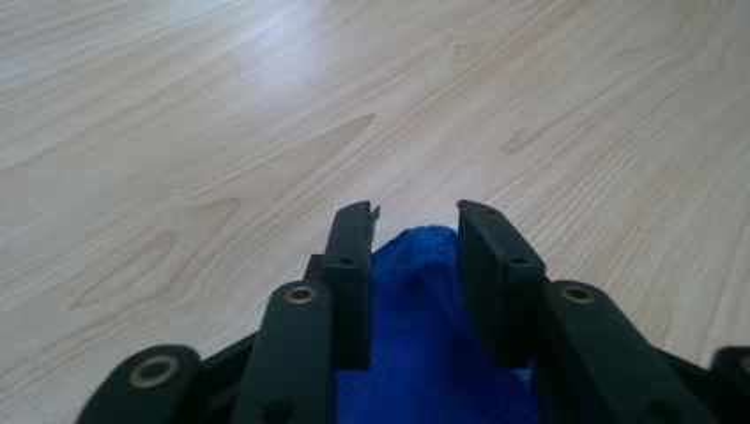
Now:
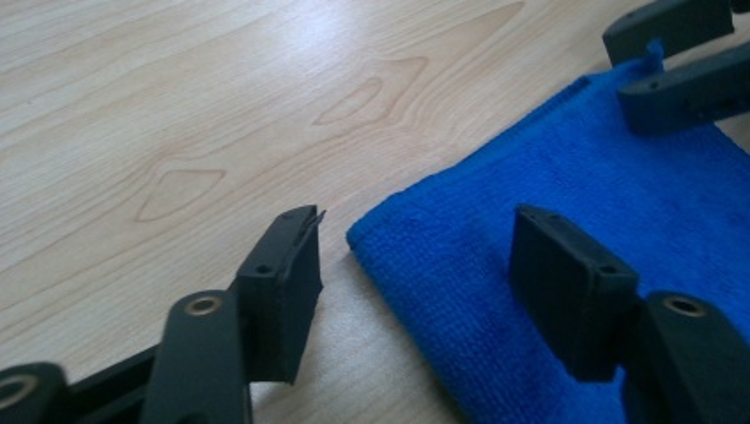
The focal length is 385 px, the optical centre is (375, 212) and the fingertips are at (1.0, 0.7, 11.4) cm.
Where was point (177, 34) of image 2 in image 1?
out of view
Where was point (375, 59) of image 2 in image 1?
[176, 204]
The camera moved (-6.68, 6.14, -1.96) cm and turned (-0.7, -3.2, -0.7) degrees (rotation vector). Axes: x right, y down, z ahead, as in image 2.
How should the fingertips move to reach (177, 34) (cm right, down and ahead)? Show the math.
Match in image 1: out of view, so can't triangulate
Estimated depth ≈ 16.3 cm
Right of the camera = (x − centre x) × depth ÷ focal length = (177 − 375) × 16.3 ÷ 385 = -8.4 cm
Down from the camera = (y − centre y) × depth ÷ focal length = (34 − 212) × 16.3 ÷ 385 = -7.5 cm
Offset = (right, down, depth) − fingertips = (-8.4, -7.5, 16.3) − (1.0, 0.7, 11.4) = (-9.4, -8.2, 4.9) cm
Between the fingers? no
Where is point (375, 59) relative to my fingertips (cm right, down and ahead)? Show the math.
Match in image 1: (176, 204)
Lens distortion: small
Without the rotation = (176, 204) rotated by (0.7, 3.2, 0.7) degrees = (203, 197)
Shift in x = 203 − 375 = -172 px
Pixels from centre = 203 − 375 = -172 px
Depth = (focal length × move right − pixels from centre × move ahead) ÷ shift = (385 × (-6.68) − (-172) × (-1.96)) ÷ (-172) = (-2571.8 − 337.12) ÷ (-172) = -2908.92 ÷ (-172) = 16.9 cm
Right of the camera = (x − centre x) × depth ÷ focal length = (375 − 375) × 16.9 ÷ 385 = 0.0 cm
Down from the camera = (y − centre y) × depth ÷ focal length = (59 − 212) × 16.9 ÷ 385 = -6.7 cm
Offset = (right, down, depth) − fingertips = (0.0, -6.7, 16.9) − (1.0, 0.7, 11.4) = (-1.0, -7.4, 5.5) cm
Between the fingers? no
